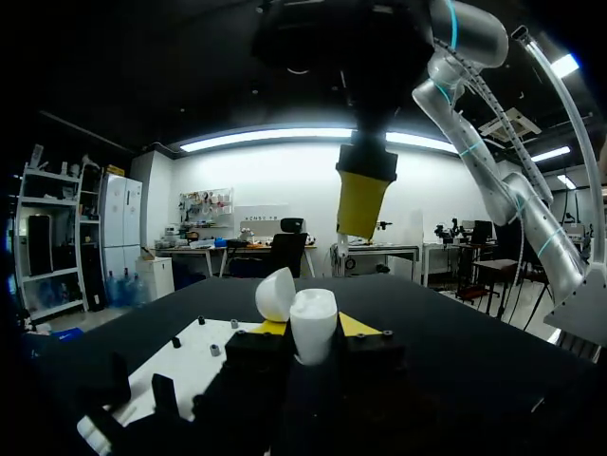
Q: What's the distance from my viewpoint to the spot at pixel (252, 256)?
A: about 2.66 m
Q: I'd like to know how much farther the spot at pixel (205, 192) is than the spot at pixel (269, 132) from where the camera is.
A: about 0.45 m
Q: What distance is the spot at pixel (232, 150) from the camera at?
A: about 3.14 m
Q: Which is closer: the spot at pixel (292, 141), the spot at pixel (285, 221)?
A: the spot at pixel (285, 221)
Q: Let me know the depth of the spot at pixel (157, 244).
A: about 2.57 m
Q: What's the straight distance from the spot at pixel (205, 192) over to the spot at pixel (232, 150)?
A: about 0.90 m
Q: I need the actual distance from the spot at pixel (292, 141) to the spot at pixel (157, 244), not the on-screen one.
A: about 2.91 m
